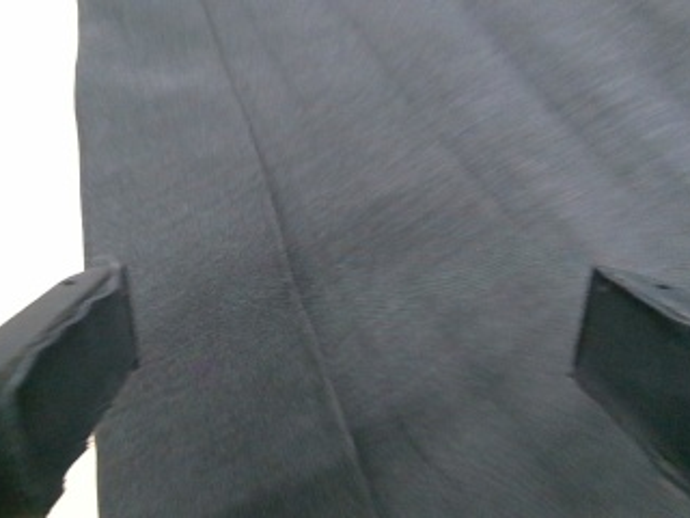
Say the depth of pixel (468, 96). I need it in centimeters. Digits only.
20.9
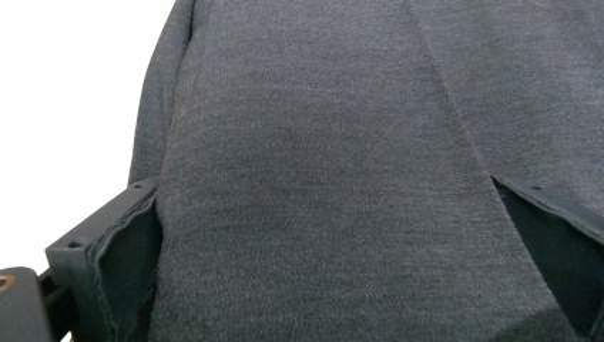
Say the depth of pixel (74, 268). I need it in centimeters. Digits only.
5.9
